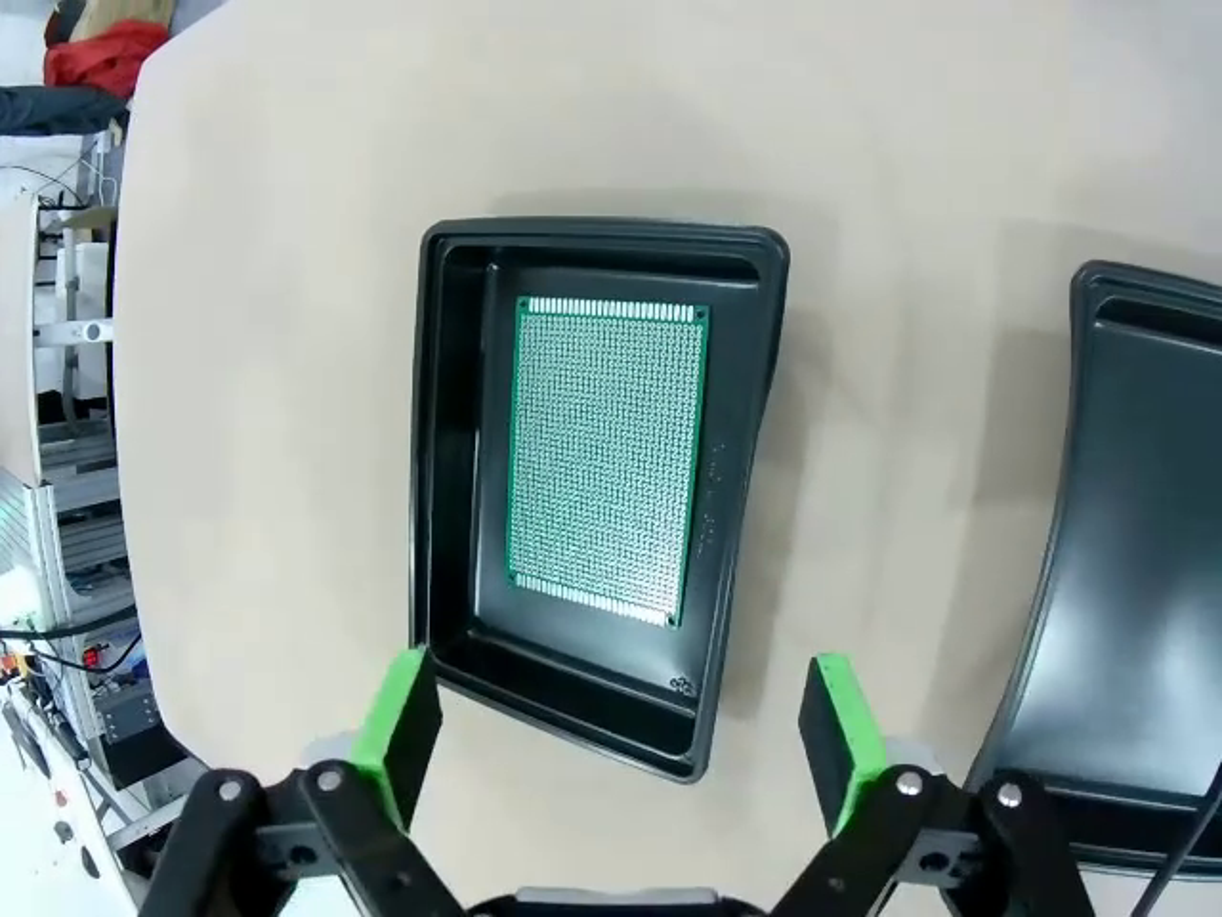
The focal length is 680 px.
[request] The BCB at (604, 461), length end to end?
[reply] 122mm
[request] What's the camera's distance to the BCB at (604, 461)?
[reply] 259mm
